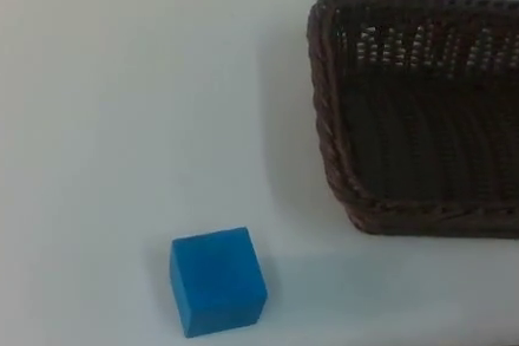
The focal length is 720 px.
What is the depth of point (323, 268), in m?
0.506
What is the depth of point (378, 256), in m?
0.516
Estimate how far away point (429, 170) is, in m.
0.536
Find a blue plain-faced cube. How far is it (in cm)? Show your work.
Pixel: (216, 281)
Edges: (207, 234), (228, 330)
Span in pixels = sqrt((228 - 207)^2 + (330 - 234)^2) = 98 px
True span: about 6.5 cm
Distance = focal length * true span / span in pixels = 720 * 6.5 / 98 = 47.8 cm
